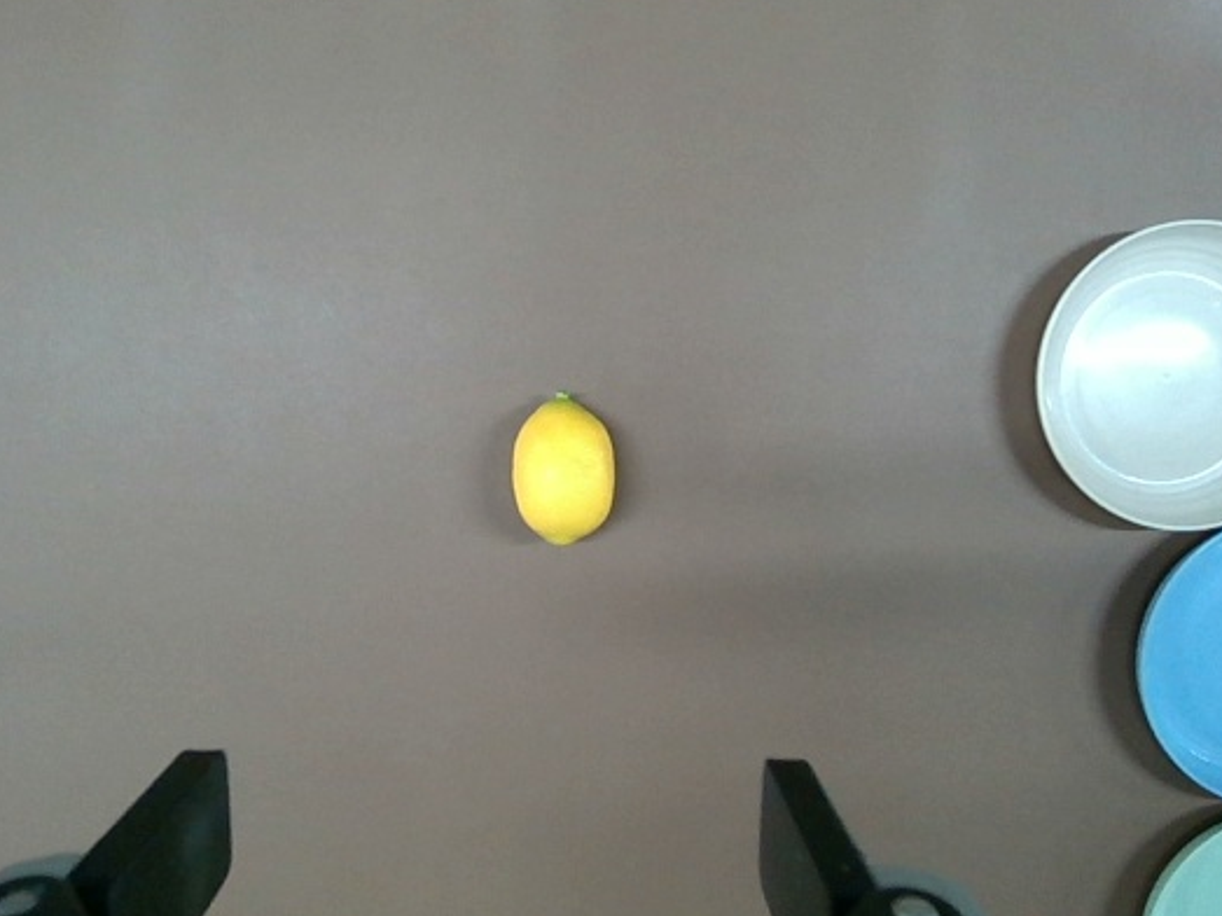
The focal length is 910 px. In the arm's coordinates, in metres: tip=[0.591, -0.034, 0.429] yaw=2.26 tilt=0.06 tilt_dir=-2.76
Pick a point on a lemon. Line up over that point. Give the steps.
Lemon: at (564, 452)
Spot straight below the gripper: (528, 533)
Error right in the image ≈ 0.023 m
Error up in the image ≈ 0.055 m
Image right, in the arm's axes = (cos(yaw), sin(yaw)) = (cos(2.26), sin(2.26)) = (-0.636, 0.772)
Image up, in the arm's axes = (-sin(yaw), cos(yaw)) = (-0.772, -0.636)
Move = error right × image right + error up × image up = 0.023 × (-0.636, 0.772) + 0.055 × (-0.772, -0.636) = (-0.057, -0.017) m
New position = tip + move = (0.591, -0.034) + (-0.057, -0.017) = (0.534, -0.051) m
Distance to move = √((-0.057)² + (-0.017)²) = 0.059 m
Already lined up (within 0.02 m)? 0.059 ≥ 0.02, so no
